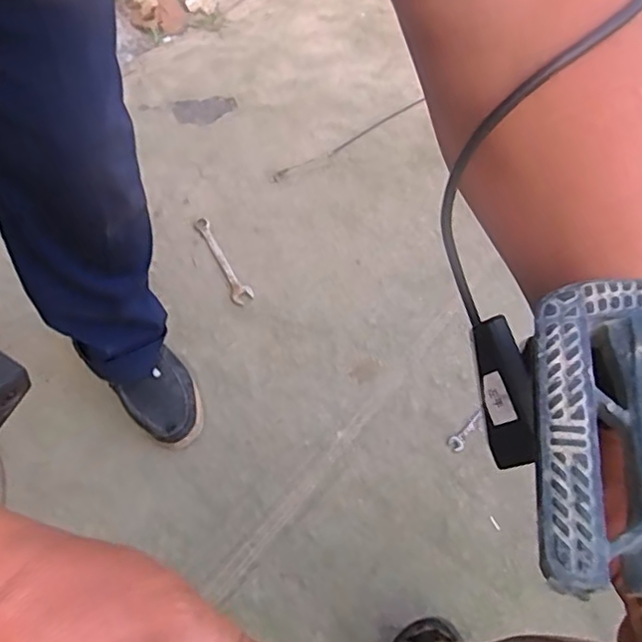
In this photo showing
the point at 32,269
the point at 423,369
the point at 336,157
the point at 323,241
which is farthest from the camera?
the point at 336,157

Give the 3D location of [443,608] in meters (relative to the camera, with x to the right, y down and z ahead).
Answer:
(0.155, 0.364, 0.759)

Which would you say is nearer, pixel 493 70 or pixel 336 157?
pixel 493 70

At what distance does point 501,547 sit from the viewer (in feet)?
2.636

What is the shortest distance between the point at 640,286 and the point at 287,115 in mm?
1119

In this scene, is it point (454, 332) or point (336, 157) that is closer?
point (454, 332)

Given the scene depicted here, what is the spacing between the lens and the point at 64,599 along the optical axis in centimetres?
20.9

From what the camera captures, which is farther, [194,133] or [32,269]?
[194,133]

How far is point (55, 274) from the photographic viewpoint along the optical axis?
69.4 cm

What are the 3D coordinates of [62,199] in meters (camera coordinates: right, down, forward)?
(-0.248, -0.116, 0.570)

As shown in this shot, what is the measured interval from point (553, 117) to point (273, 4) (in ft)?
4.406

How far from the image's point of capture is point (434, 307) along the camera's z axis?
1.007 m

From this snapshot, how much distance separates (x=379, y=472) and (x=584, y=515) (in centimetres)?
71.0

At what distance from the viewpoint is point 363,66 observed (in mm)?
1287

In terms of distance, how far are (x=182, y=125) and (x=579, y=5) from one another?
106.8 cm

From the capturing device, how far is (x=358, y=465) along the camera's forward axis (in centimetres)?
86.2

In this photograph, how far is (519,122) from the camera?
9.46 inches

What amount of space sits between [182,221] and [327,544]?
23.87 inches

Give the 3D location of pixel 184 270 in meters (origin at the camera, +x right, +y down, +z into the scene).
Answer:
(-0.234, -0.087, 1.021)

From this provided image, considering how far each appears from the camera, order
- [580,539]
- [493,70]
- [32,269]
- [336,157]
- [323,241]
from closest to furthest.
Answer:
[580,539] < [493,70] < [32,269] < [323,241] < [336,157]

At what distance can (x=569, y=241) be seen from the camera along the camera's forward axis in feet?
0.815

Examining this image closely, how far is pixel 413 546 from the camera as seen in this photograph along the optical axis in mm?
804

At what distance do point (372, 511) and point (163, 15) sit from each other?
117.7 cm
